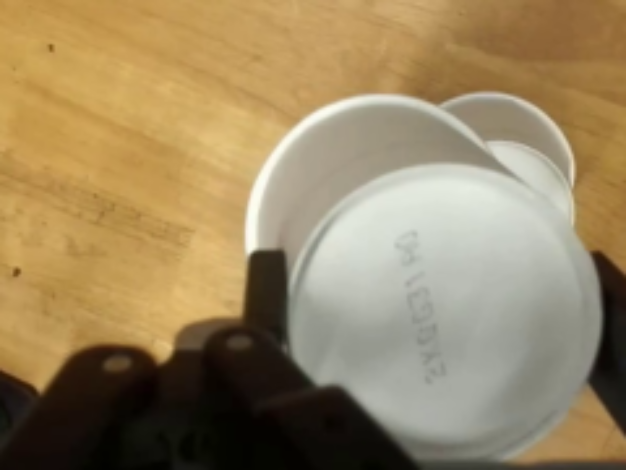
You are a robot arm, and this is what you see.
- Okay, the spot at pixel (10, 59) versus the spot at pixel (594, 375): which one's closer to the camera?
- the spot at pixel (594, 375)
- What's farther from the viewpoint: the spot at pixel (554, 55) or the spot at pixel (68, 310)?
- the spot at pixel (68, 310)
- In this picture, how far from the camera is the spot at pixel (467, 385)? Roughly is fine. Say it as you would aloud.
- sixteen centimetres
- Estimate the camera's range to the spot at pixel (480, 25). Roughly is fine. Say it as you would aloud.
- forty centimetres
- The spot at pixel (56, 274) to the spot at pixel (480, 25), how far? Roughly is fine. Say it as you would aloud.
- twenty-nine centimetres
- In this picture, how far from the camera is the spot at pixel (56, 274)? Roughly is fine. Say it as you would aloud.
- forty-eight centimetres
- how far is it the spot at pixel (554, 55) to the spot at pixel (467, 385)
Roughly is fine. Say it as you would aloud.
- twenty-eight centimetres
